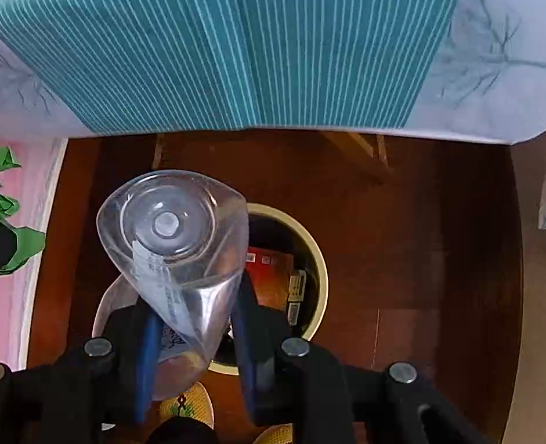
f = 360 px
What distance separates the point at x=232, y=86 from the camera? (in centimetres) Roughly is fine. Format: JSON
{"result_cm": 18}
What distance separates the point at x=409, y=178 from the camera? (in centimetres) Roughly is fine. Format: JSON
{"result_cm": 75}
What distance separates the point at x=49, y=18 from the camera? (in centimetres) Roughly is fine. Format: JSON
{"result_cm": 12}
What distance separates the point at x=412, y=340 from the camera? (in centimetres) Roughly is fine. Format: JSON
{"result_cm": 67}
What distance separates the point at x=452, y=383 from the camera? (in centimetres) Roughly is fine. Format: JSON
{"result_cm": 65}
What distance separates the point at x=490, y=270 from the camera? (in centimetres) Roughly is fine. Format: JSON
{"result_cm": 69}
